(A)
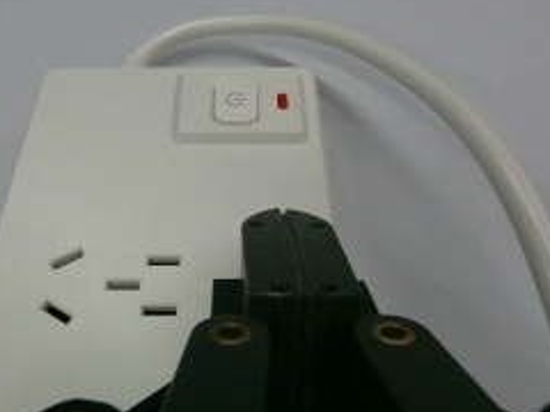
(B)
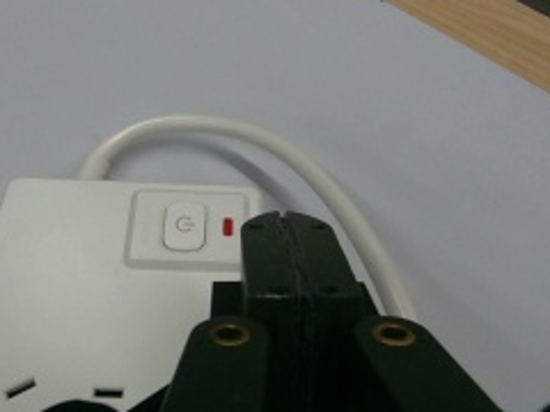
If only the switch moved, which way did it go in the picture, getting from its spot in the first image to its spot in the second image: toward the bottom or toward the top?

Toward the bottom

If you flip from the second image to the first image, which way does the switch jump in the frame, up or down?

Up

